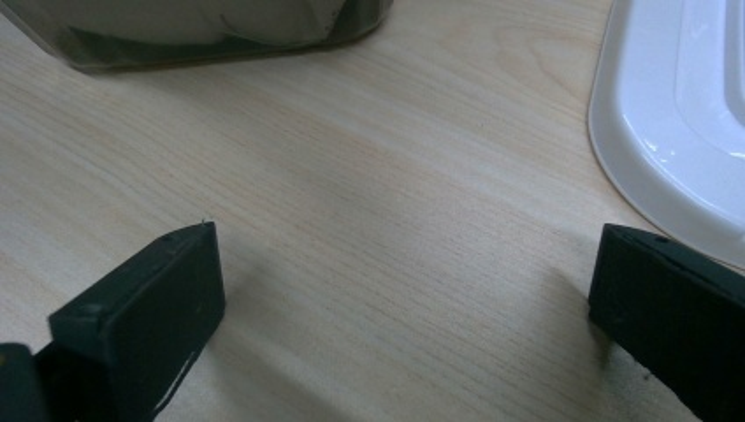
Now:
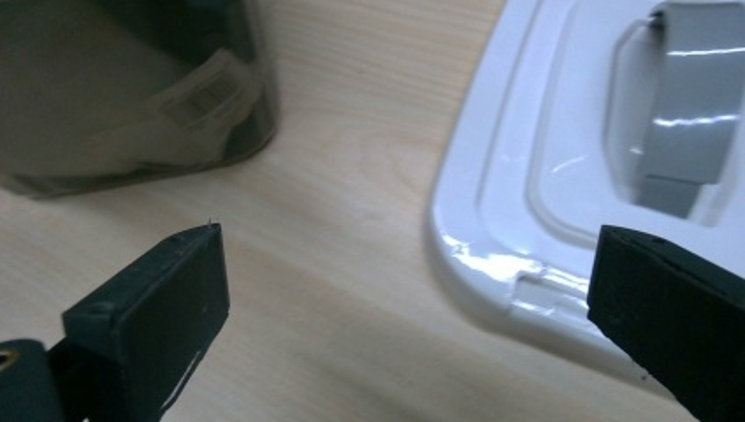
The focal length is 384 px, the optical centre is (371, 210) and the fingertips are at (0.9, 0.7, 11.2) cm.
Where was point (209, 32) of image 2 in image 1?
out of view
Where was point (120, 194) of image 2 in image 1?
[195, 74]
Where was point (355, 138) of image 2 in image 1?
[487, 29]
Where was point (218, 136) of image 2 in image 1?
[331, 5]
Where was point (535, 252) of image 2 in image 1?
out of view
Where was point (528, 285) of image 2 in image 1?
out of view
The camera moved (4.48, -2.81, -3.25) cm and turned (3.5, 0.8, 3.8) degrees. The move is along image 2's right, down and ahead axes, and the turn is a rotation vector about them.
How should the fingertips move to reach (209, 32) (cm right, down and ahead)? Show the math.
Match in image 1: out of view, so can't triangulate
Depth by eye ≈ 12.1 cm
Right of the camera = (x − centre x) × depth / focal length = (209 − 371) × 12.1 / 384 = -5.1 cm
Down from the camera = (y − centre y) × depth / focal length = (32 − 210) × 12.1 / 384 = -5.6 cm
From the fingertips = (right, down, depth) − fingertips = (-5.1, -5.6, 12.1) − (0.9, 0.7, 11.2) = (-6.0, -6.3, 0.9) cm
Between the fingers? no
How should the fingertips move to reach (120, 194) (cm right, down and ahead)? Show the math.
Match in image 1: (195, 74)
Lens distortion: small
Corrected for the turn = (195, 74) rotated by (-3.5, -0.8, -3.8) degrees = (184, 111)
Shift in y = 111 − 194 = -83 px
Pixels from centre = 111 − 210 = -99 px
Depth = (focal length × move down − pixels from centre × move ahead) / shift = (384 × (-2.81) − (-99) × (-3.25)) / (-83) = (-1079.04 − 321.75) / (-83) = -1400.79 / (-83) = 16.9 cm
Right of the camera ≈ -11.2 cm
Down from the camera ≈ -0.7 cm
From the fingertips = (right, down, depth) − fingertips = (-11.2, -0.7, 16.9) − (0.9, 0.7, 11.2) = (-12.1, -1.4, 5.7) cm
Between the fingers? no
